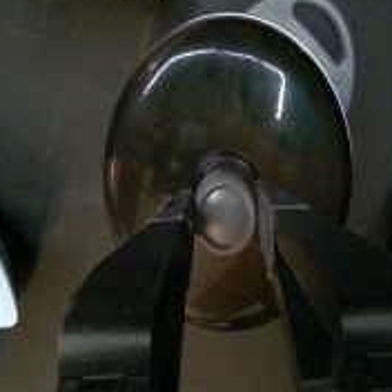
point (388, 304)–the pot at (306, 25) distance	16.1 centimeters
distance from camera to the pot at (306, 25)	20.1 centimeters
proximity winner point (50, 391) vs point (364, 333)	point (364, 333)
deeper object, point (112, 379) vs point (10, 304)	point (10, 304)
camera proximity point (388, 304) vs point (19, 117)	point (388, 304)
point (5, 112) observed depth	24.8 centimeters
